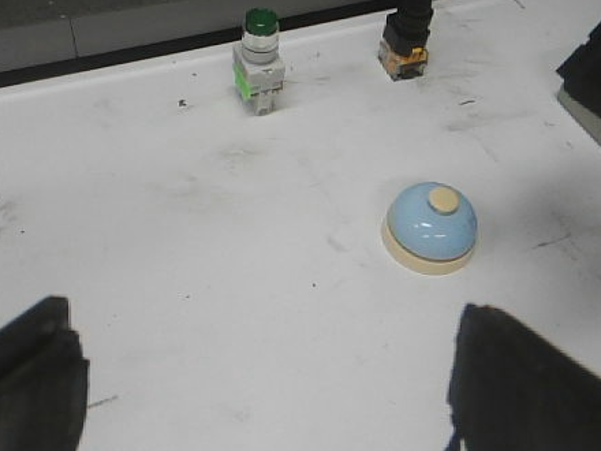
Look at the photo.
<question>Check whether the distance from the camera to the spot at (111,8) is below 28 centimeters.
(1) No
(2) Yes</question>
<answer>1</answer>
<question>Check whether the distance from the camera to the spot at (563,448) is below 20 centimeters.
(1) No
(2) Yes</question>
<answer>2</answer>
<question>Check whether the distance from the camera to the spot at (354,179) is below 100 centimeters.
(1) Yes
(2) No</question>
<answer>1</answer>
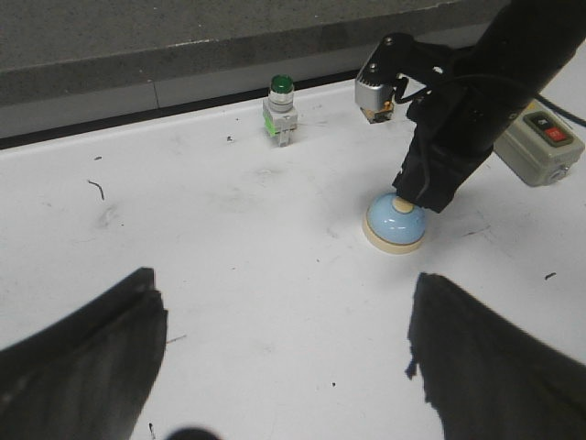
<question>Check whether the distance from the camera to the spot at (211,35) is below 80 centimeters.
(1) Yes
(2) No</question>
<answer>1</answer>
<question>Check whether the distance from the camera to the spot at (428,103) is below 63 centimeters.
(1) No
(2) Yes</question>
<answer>2</answer>
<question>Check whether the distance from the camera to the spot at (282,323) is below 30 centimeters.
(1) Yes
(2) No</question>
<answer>2</answer>
